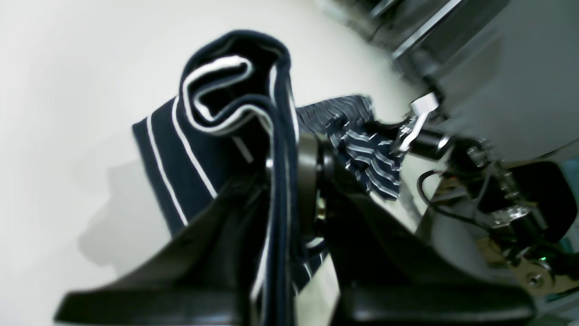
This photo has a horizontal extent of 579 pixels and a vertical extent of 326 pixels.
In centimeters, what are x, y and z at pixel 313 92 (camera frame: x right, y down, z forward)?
(4.2, -15.9, 53.3)

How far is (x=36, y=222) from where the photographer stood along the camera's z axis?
0.523 ft

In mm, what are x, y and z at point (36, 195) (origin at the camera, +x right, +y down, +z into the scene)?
(-177, 21, 165)

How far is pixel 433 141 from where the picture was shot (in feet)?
1.505

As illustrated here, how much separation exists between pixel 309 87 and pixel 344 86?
17.4 centimetres

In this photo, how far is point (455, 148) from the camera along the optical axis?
45.0cm

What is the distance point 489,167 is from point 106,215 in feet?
1.749

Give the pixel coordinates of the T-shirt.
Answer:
[194,149]

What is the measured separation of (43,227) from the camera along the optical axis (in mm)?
161

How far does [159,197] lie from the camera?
0.712ft

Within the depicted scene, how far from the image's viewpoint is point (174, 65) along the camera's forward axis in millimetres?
307

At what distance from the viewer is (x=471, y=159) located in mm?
433

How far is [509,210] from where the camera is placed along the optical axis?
410 mm
